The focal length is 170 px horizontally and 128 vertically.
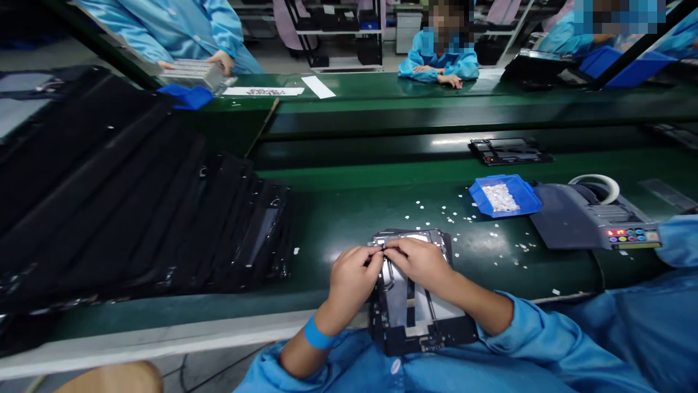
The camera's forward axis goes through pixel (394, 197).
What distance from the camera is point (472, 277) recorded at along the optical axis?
37.2 cm

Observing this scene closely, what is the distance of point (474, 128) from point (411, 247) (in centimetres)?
106.3

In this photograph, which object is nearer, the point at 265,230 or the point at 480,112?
the point at 265,230

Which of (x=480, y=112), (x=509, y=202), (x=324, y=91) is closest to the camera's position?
(x=509, y=202)

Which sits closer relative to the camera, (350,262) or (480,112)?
(350,262)

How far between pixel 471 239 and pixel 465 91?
40.59 inches

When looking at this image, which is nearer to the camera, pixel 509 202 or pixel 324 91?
pixel 509 202

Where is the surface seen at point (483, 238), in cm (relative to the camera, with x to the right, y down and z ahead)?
(21.8, 13.4, 42.4)

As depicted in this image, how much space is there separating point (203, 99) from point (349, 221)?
3.002ft

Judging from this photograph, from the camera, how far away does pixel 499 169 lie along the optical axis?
56.3 centimetres

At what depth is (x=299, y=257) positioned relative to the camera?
38.6 centimetres

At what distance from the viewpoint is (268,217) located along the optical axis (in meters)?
0.324

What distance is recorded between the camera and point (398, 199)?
0.482 metres

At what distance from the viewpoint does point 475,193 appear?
472 mm

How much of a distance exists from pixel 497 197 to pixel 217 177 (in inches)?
23.40

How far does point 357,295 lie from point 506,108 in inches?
52.59

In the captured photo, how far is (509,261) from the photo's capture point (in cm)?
39.7

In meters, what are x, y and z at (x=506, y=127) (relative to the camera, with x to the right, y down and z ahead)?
(0.709, -0.578, 1.091)

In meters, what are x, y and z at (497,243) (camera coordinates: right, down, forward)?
(0.251, 0.149, 0.420)

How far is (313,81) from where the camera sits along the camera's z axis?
874 millimetres

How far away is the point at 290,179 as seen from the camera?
17.70 inches

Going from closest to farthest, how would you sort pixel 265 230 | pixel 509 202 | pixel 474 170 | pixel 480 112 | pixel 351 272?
1. pixel 351 272
2. pixel 265 230
3. pixel 509 202
4. pixel 474 170
5. pixel 480 112

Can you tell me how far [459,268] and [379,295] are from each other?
0.183m
